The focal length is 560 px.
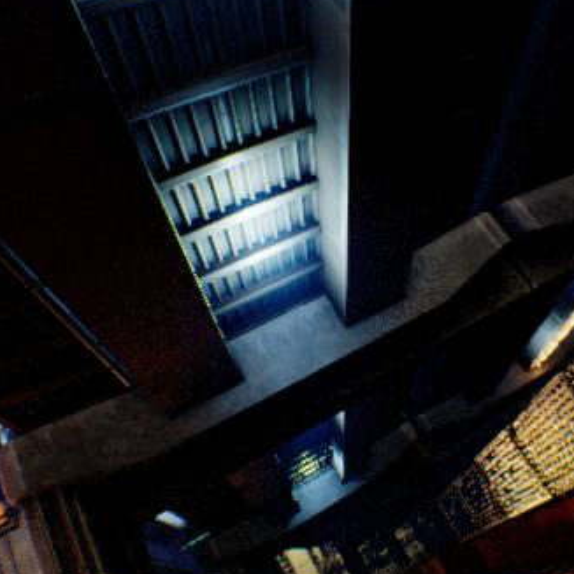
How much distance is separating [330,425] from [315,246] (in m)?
17.7

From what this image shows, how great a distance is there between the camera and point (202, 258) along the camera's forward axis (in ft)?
44.4

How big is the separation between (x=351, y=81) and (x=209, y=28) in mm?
2313

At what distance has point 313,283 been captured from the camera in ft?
56.6

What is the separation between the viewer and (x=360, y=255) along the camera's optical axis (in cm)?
1364

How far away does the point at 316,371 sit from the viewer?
1616cm

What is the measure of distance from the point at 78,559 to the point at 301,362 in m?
7.22

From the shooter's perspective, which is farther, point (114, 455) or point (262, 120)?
point (114, 455)

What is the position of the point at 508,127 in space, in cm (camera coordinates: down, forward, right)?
(-525, 1743, 731)

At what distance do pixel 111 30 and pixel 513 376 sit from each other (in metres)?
40.5

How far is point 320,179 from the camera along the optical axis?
496 inches

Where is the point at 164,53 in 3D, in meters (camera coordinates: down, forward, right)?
(-3.56, 9.09, -1.77)

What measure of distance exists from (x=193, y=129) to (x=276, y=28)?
7.48 feet

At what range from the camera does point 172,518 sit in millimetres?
53092

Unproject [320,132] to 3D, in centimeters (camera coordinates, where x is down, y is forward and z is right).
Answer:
(-305, 1118, 74)

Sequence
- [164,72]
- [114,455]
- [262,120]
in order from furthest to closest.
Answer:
[114,455], [262,120], [164,72]

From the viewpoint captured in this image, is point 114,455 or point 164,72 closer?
point 164,72

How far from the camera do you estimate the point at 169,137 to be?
10.5 m

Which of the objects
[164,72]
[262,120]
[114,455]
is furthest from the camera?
[114,455]

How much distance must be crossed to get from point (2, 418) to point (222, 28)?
436 inches

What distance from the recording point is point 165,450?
1554 cm

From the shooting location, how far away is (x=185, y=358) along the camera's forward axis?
13761 millimetres
